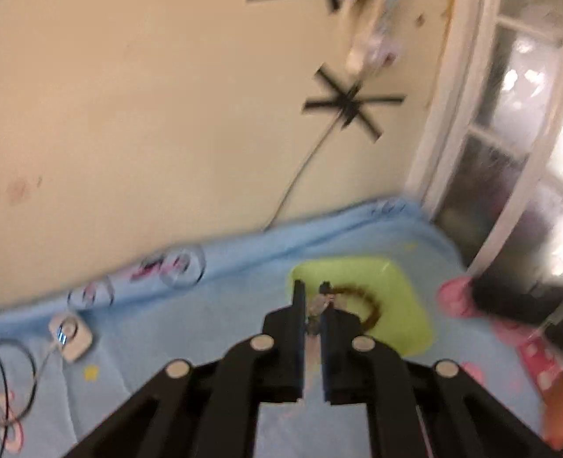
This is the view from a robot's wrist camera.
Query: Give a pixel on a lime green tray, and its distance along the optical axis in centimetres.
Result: (398, 301), 36 centimeters
